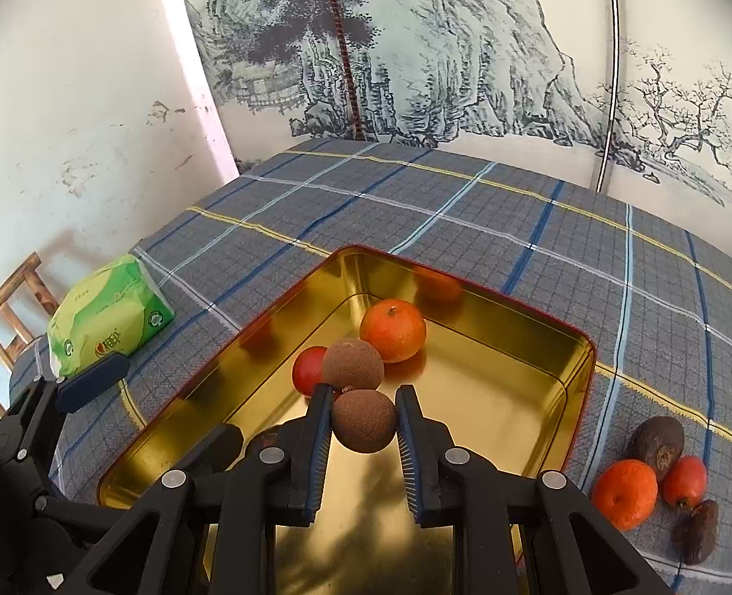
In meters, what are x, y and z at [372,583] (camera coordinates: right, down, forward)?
(0.004, 0.139, 0.113)

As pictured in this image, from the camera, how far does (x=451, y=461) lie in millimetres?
76

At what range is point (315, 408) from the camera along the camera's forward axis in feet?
0.330

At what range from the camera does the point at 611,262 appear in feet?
0.818

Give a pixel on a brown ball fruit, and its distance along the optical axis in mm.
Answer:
[364,421], 100 mm

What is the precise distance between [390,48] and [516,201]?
0.389 metres

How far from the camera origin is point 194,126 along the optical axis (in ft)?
2.705

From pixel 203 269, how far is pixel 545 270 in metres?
0.336

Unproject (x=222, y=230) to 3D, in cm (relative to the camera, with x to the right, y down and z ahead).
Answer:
(-17.9, -8.5, 37.4)

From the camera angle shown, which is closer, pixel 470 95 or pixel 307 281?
pixel 307 281

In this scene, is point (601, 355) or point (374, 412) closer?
point (374, 412)

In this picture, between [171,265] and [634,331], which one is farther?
[171,265]

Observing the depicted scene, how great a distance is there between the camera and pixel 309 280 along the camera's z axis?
20.6 centimetres

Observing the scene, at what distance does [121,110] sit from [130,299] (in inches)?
31.96

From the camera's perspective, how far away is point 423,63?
1.518 feet

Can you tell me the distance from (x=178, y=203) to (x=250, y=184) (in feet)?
2.014

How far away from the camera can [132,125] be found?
0.657 metres

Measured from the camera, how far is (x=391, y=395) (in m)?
0.191
